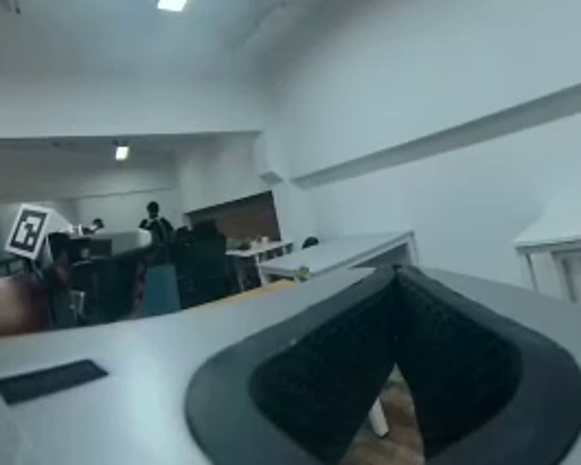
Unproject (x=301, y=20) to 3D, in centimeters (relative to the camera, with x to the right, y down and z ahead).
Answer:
(0.4, -243.7, 340.9)

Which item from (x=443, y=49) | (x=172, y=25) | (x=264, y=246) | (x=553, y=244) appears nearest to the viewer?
(x=553, y=244)

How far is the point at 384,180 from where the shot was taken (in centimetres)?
316.7

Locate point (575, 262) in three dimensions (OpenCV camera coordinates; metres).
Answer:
(1.813, 0.344, 1.742)

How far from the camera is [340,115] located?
10.614 ft

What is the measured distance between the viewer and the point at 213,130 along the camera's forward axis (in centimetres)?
407.4

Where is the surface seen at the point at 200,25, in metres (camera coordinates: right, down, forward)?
(-1.261, -2.417, 3.653)

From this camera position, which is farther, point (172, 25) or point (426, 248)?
point (172, 25)

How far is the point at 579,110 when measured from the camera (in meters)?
1.456

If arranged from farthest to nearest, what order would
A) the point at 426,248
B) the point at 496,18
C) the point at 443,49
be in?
the point at 426,248 → the point at 443,49 → the point at 496,18

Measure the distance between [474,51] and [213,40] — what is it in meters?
3.519

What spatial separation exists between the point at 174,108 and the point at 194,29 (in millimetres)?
1035

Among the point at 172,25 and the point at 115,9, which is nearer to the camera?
the point at 115,9

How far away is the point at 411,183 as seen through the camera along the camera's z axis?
289.4cm

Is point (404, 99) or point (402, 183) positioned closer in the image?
point (404, 99)

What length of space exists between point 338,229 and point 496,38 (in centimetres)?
281.0

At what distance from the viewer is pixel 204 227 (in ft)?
14.575

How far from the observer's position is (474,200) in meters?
2.367

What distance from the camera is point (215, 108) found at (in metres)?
4.085

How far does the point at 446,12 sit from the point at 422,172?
4.631 feet

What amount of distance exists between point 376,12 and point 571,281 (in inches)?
109.16

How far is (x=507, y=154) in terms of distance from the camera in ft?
6.569

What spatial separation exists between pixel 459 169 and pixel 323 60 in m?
1.944
